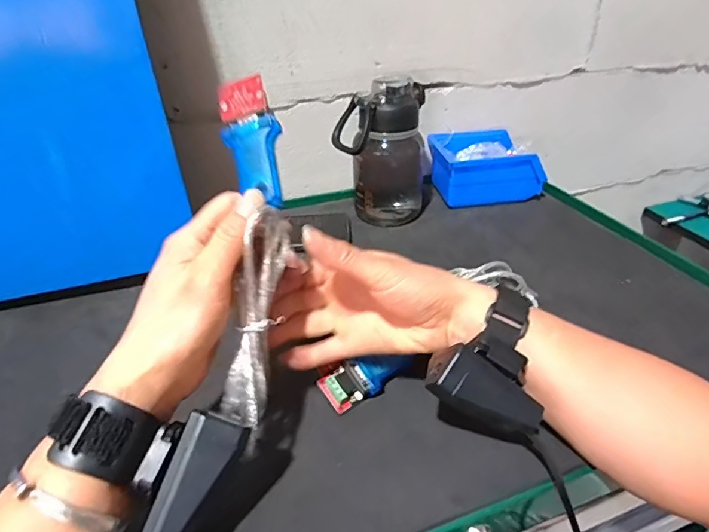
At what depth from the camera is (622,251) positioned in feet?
1.747

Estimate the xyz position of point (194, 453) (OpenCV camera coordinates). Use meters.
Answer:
(-0.084, 0.098, 0.253)

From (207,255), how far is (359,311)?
12.8 cm

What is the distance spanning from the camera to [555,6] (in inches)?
26.31

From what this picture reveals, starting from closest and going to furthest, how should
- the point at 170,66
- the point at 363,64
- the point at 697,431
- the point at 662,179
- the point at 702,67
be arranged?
the point at 697,431 → the point at 170,66 → the point at 363,64 → the point at 702,67 → the point at 662,179

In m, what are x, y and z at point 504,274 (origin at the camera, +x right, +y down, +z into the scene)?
(0.134, 0.008, 0.424)

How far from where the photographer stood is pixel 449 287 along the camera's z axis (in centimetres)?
32.1

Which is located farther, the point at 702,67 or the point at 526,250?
the point at 702,67

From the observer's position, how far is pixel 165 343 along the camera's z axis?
24.9 cm

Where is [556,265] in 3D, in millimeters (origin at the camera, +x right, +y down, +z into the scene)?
(219, 0, 514)

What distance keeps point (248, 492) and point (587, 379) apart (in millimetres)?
227

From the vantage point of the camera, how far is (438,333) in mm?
331

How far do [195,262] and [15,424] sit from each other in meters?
0.236

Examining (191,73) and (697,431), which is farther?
(191,73)

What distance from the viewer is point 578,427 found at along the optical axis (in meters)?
0.308

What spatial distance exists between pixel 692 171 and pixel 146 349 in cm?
105.3

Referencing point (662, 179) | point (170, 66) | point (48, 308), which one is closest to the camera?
point (48, 308)

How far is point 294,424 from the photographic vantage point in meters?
0.358

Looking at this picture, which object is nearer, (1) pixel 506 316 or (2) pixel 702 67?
(1) pixel 506 316

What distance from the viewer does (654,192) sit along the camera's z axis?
3.150 feet

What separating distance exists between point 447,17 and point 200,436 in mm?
591

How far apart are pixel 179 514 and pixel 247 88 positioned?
0.246m

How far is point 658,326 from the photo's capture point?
446 mm
